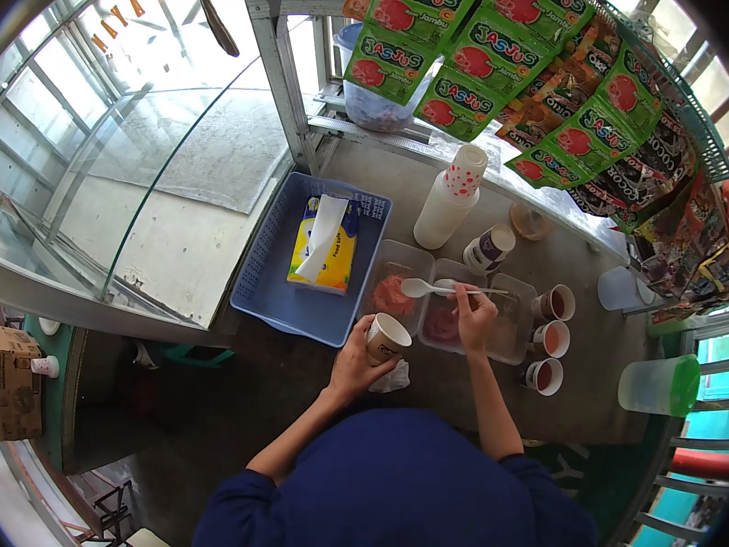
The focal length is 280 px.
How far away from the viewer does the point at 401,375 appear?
0.492 metres

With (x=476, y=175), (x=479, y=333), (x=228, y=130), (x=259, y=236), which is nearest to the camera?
(x=476, y=175)

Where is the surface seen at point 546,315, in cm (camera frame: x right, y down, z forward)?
(38.0, 8.5, 49.1)

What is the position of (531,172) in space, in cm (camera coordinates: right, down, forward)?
(19.0, -11.6, 26.4)

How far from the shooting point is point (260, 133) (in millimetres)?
527

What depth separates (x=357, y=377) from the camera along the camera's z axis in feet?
1.311

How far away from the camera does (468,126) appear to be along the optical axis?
0.848 feet

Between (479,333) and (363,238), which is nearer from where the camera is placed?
(479,333)

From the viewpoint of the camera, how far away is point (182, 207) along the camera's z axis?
479mm

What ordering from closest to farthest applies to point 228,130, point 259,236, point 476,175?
point 476,175 → point 259,236 → point 228,130

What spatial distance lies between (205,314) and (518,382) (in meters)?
0.638

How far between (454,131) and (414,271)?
320 mm

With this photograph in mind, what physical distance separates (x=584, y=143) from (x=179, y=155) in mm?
735

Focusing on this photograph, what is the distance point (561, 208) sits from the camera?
414mm

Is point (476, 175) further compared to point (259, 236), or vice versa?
point (259, 236)

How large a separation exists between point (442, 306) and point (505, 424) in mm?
259

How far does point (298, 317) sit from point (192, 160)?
1.405 feet

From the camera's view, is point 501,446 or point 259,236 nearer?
point 501,446

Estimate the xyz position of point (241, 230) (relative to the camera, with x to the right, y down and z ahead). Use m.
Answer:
(-0.219, -0.078, 0.463)

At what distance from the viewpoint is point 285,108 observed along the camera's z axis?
349 mm

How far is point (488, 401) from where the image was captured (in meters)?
0.375

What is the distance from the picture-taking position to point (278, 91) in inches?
12.49

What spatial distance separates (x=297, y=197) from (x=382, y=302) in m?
0.271
